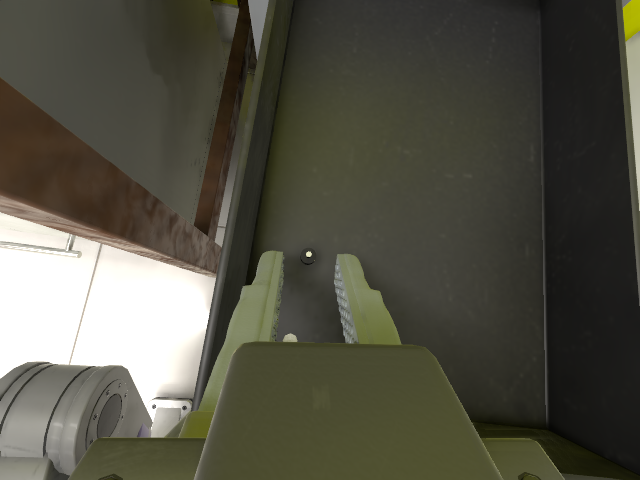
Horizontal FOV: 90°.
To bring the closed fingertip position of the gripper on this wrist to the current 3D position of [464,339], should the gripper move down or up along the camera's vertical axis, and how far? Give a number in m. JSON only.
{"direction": "down", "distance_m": 0.050}

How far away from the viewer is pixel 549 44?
246 mm

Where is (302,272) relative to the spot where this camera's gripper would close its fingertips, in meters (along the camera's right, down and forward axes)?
(-0.006, 0.007, 0.038)

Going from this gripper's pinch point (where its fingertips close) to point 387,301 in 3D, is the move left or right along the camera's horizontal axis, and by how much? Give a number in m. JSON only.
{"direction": "right", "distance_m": 0.049}

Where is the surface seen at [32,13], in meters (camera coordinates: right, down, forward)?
(-0.233, -0.184, 0.259)

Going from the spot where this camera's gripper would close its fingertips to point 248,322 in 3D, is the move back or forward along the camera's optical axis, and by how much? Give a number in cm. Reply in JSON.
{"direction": "back", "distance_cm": 6.4}

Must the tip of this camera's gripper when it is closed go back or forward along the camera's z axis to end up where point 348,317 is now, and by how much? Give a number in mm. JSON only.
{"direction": "back", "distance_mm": 49}

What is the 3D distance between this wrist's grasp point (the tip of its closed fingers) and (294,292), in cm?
4.1

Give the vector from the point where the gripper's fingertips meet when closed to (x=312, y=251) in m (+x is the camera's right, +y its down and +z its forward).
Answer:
(0.001, -0.007, 0.033)

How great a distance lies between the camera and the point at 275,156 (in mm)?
220

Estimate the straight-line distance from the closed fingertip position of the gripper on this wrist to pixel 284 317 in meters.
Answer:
0.049

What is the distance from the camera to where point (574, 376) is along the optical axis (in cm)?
18.6

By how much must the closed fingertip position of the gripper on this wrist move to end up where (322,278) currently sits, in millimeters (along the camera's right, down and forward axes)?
(7, 11, 38)

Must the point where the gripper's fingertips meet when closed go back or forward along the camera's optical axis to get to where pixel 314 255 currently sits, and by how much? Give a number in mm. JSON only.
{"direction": "forward", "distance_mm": 33}

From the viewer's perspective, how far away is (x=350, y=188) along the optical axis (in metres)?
0.220

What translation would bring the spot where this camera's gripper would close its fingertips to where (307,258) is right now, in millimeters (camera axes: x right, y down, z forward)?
(-2, -3, 32)

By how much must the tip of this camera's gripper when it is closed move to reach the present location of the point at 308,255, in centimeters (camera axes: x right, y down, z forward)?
(-0.1, -0.5, 2.6)
